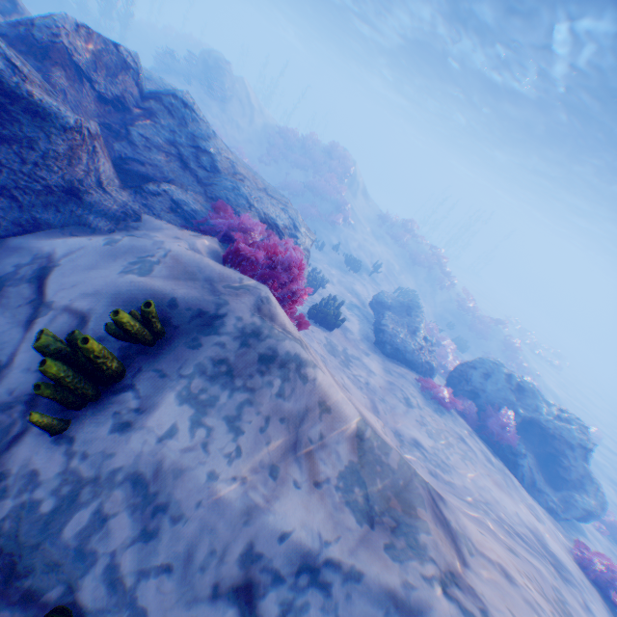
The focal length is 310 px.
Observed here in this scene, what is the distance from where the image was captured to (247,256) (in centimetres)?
447

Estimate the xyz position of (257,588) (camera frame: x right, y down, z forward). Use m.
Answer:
(-0.40, 2.22, 2.45)

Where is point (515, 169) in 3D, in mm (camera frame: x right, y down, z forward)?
(23231, -15649, 34656)

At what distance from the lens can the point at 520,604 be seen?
2.97 m

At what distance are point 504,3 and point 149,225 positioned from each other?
17.4 metres

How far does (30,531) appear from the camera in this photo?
240 centimetres

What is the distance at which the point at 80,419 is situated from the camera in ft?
8.85

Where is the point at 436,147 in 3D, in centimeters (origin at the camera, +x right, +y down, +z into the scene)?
(2356, -2979, 5691)

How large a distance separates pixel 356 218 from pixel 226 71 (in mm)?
13154

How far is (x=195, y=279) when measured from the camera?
3.74 metres

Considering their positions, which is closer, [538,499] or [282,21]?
[538,499]

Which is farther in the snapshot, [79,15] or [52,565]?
[79,15]

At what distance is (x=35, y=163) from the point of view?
14.9ft

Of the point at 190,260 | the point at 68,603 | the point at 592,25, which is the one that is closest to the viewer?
the point at 68,603

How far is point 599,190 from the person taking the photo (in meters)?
24.1

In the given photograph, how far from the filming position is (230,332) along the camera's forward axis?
318 centimetres

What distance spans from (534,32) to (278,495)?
19.7 metres

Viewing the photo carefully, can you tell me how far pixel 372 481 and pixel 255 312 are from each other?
2167mm

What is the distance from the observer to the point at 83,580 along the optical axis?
232 cm

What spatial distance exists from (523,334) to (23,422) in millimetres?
38366

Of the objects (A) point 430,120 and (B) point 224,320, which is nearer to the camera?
(B) point 224,320

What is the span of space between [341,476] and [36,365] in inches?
126

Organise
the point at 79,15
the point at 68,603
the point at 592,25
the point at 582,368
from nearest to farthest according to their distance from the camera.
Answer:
the point at 68,603, the point at 592,25, the point at 79,15, the point at 582,368
